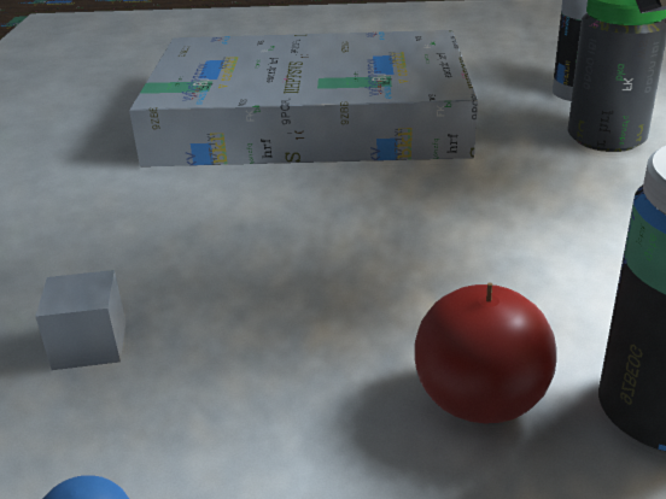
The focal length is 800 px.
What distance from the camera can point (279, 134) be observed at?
2.187 ft

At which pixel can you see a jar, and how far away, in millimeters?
(617, 70), 633 millimeters

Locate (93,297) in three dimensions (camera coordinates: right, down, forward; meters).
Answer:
(-0.136, 0.027, 0.456)

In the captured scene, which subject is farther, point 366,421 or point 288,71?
point 288,71

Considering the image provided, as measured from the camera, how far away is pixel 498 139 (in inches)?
27.80

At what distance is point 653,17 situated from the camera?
0.61 m

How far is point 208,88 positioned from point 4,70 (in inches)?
13.77

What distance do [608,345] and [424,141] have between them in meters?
0.31

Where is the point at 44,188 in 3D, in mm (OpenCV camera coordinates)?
(-237, -50, 659)

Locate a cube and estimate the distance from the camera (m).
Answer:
[81, 320], 0.448 m

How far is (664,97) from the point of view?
77.4 centimetres

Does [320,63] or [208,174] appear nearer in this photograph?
[208,174]

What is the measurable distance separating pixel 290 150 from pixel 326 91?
0.194 ft

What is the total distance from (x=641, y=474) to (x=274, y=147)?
404 millimetres

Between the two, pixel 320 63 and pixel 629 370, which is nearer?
pixel 629 370

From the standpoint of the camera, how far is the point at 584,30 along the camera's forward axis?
2.109 feet

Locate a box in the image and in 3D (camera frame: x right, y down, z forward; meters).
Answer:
(307, 100), at (-0.021, -0.123, 0.659)

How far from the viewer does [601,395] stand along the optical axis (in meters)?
0.41

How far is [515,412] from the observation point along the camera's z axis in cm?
38.7

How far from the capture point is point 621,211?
59.1 centimetres
